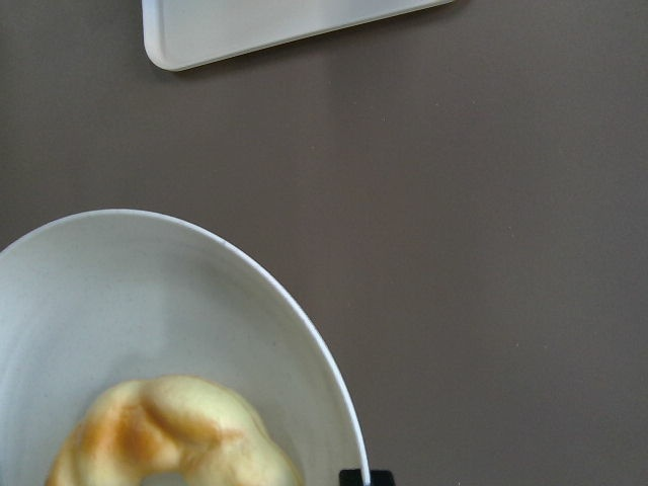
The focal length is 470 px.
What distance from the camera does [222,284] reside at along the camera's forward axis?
0.599ft

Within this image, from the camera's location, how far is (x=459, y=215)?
0.344 metres

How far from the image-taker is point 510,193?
33.5cm

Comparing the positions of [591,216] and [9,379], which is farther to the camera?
[591,216]

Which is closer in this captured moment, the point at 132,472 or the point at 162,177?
the point at 132,472

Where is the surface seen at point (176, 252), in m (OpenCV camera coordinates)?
(-0.057, 0.004, 0.181)

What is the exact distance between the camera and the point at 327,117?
38.2 cm

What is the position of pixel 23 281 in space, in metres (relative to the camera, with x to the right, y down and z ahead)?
(-0.116, 0.016, 0.179)

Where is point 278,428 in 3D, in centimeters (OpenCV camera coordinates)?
(-1.7, 6.9, 17.2)

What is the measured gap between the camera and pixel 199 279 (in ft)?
0.599

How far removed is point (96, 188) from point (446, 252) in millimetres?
329

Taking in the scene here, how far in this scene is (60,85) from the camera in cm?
47.1

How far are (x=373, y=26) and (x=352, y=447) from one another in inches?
12.90

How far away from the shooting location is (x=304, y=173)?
38.5 centimetres

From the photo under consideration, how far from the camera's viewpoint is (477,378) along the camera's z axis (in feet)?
1.074

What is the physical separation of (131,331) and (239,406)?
0.053 meters

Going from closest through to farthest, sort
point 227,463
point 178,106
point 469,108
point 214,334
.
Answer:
1. point 227,463
2. point 214,334
3. point 469,108
4. point 178,106

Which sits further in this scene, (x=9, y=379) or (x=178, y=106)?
(x=178, y=106)

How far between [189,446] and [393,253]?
22.8cm

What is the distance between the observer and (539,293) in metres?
0.323

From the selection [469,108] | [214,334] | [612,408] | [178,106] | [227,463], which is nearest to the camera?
[227,463]

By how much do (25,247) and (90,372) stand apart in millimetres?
54

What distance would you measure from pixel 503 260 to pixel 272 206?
0.185 m
